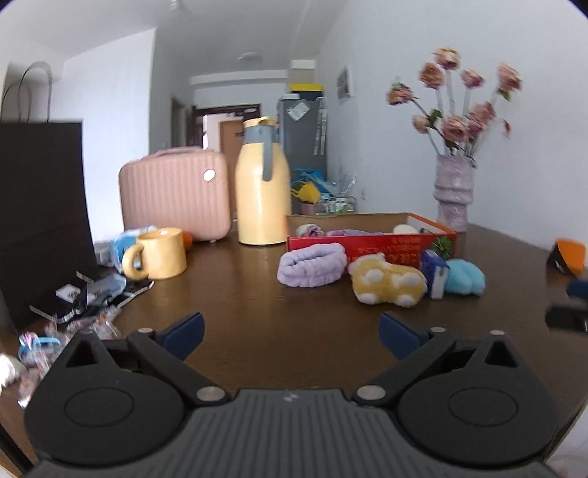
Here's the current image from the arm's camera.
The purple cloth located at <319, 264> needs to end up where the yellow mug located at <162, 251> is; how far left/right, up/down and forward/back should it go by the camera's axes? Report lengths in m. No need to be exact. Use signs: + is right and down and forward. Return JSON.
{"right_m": -0.28, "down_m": -0.02, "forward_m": 0.06}
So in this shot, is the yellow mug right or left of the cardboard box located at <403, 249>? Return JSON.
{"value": "left"}
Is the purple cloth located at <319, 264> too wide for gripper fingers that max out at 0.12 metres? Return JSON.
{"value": false}
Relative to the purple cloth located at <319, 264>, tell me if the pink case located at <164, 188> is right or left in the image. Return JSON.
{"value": "left"}
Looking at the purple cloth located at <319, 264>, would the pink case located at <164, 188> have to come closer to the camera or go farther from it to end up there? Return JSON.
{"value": "closer"}
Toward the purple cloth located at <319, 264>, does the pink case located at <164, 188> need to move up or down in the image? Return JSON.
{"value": "down"}
